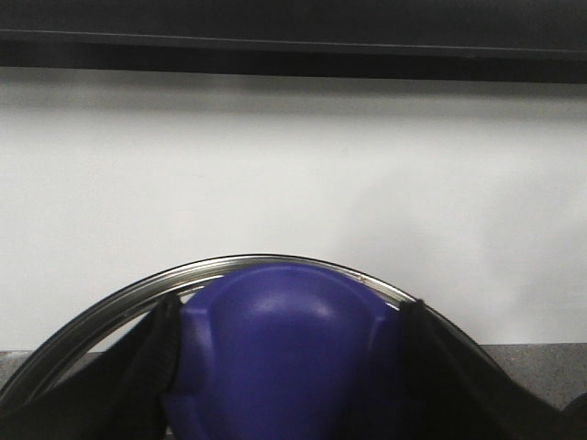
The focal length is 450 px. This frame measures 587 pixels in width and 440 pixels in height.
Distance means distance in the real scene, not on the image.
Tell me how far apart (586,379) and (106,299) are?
0.51m

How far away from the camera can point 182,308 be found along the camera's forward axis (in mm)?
108

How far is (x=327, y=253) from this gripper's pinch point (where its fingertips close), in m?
0.33

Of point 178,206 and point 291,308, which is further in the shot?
point 178,206

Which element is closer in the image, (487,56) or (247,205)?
(487,56)

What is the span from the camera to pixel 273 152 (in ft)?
1.28

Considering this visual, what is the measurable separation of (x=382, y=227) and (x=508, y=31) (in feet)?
0.64

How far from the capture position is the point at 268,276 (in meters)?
0.12

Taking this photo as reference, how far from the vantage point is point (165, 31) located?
282 millimetres

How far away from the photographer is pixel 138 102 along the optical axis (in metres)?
0.36

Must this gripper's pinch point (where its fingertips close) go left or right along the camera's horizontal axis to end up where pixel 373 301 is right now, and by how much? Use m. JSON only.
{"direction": "right", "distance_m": 0.021}

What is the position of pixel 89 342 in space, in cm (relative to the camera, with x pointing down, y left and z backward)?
(4.9, 7.1, -15.8)

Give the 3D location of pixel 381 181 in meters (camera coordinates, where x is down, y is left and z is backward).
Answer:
(-0.018, -0.079, -0.408)

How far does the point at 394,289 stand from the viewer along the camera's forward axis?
18.8cm

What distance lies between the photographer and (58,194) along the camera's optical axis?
1.295 ft

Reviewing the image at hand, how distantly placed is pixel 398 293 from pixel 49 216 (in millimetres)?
339

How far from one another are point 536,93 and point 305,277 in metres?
0.34

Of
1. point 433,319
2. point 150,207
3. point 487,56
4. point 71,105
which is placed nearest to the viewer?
point 433,319

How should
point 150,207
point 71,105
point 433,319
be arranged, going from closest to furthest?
point 433,319 < point 71,105 < point 150,207

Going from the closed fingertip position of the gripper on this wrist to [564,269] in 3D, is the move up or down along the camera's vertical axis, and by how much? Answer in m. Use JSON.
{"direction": "down", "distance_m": 0.037}

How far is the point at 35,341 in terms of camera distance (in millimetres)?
475

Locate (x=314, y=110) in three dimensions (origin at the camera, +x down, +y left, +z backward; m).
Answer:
(-0.076, -0.017, -0.374)

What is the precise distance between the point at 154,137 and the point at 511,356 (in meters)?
0.44

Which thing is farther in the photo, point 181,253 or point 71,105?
point 181,253

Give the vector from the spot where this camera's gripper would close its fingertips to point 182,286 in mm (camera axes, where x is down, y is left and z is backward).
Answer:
(1, 44, -64)

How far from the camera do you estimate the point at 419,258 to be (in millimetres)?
451

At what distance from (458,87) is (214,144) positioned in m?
0.21
